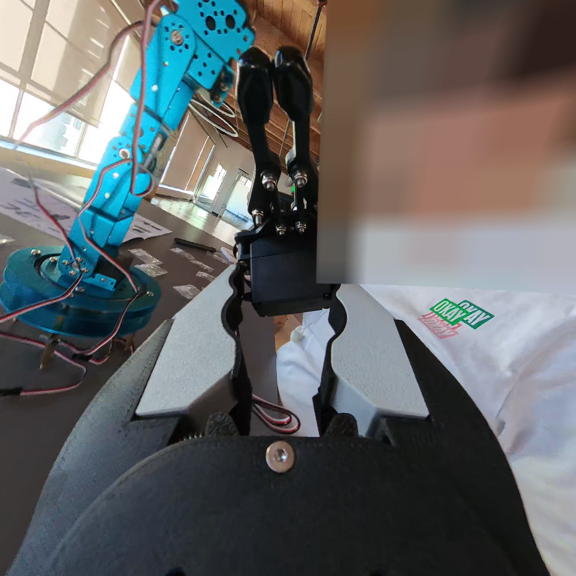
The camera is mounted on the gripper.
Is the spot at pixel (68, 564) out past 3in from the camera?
No.
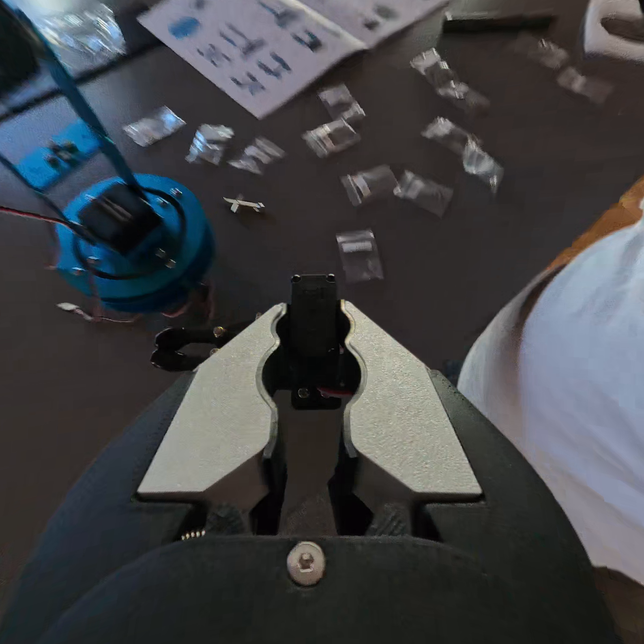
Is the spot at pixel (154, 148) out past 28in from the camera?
No.
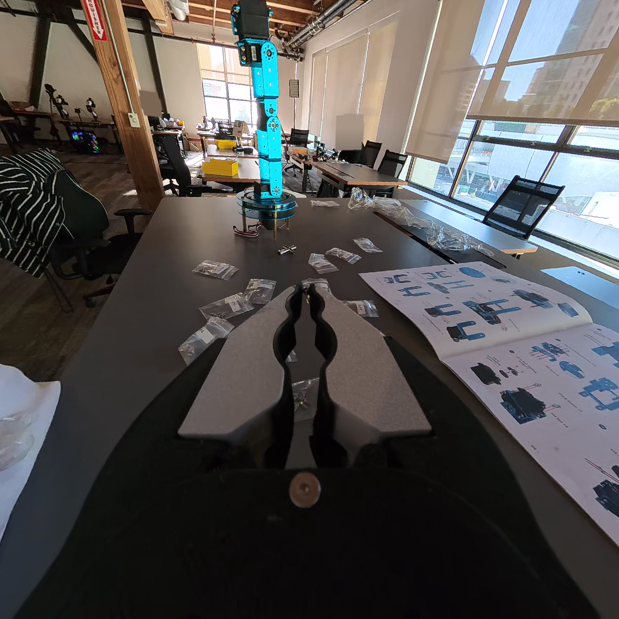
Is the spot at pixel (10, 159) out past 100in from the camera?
No.
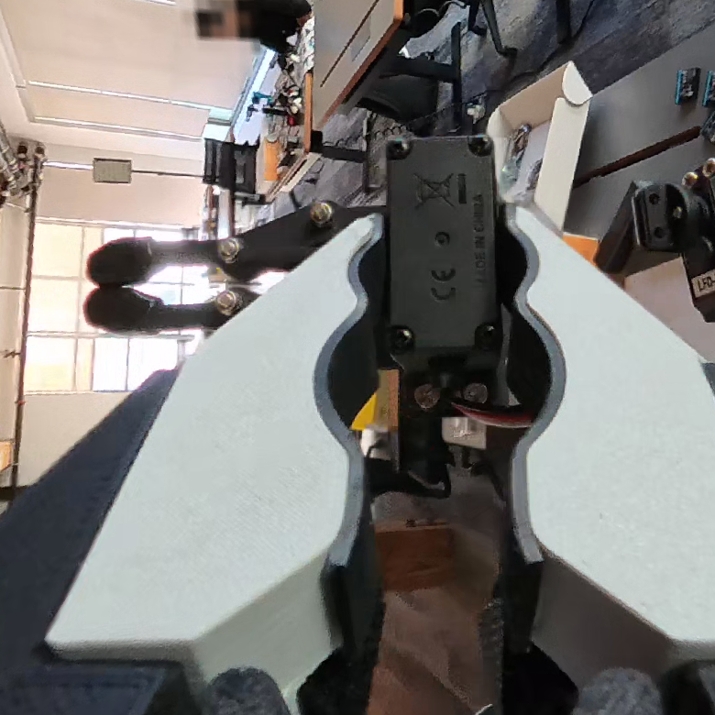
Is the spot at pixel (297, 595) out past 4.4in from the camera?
No.
